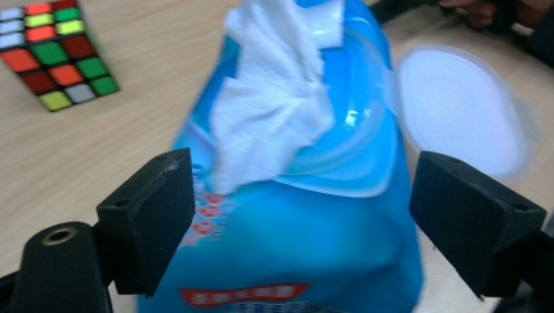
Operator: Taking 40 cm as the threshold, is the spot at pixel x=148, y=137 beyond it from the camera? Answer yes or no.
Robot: No.
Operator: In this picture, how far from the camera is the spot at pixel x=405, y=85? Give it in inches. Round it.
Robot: 10 in.
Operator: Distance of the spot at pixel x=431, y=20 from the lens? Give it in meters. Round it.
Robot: 0.32 m.
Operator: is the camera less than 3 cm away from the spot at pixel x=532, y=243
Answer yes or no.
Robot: No.
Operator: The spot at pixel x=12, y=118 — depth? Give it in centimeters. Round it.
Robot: 22 cm.
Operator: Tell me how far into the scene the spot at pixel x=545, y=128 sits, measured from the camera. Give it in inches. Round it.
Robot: 9 in.
